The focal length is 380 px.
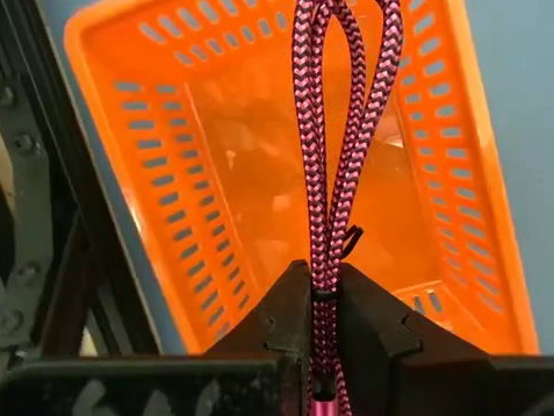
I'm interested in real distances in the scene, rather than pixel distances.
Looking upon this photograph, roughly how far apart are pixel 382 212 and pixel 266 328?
11.9 centimetres

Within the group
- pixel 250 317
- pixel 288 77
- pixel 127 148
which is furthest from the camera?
pixel 288 77

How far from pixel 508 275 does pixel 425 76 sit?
0.072 meters

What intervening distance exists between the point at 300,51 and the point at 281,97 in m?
0.088

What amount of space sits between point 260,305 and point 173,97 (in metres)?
0.120

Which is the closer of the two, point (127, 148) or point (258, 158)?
point (127, 148)

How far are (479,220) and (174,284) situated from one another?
110 mm

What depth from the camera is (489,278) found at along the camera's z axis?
0.128 metres

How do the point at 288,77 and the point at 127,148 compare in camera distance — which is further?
the point at 288,77

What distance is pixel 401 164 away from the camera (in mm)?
167

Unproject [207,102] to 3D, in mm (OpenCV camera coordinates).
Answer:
(-32, -48, 175)

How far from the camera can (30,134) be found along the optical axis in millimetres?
164

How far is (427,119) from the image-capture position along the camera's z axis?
13.8cm

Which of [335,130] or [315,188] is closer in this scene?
[315,188]

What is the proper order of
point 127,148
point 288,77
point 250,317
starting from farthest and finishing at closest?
point 288,77 → point 127,148 → point 250,317

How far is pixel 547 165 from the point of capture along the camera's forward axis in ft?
0.528

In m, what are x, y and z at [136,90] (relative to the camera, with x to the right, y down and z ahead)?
(-0.053, -0.044, 0.143)

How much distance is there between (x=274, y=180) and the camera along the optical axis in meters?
0.180

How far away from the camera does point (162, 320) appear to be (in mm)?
207

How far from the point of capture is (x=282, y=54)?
165mm

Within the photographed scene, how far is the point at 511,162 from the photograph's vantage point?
16.3 cm

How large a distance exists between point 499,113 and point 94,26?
159mm

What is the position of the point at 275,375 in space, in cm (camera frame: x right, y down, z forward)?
(0.0, 1.5, 3.4)
